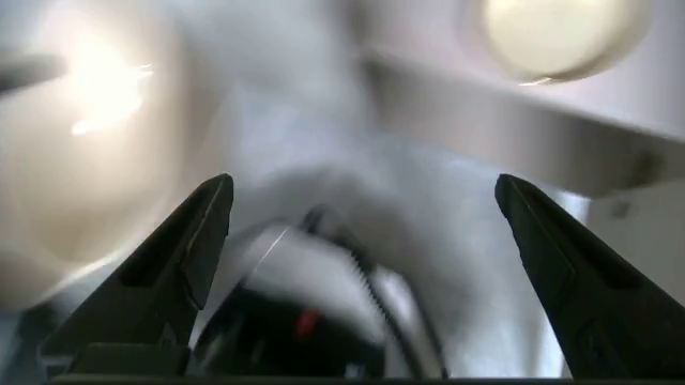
**Depth of point (258, 174) from the viewer? Reply in plain English.**
The camera sees point (258, 174) at a depth of 84.0 cm.

**Depth to point (323, 287), please. Reply in plain English.**
The camera's distance to point (323, 287) comes out to 55.7 cm.

**What's the distance to point (422, 335) from the camera position? Reply in plain English.**
The camera is separated from point (422, 335) by 53.6 cm.

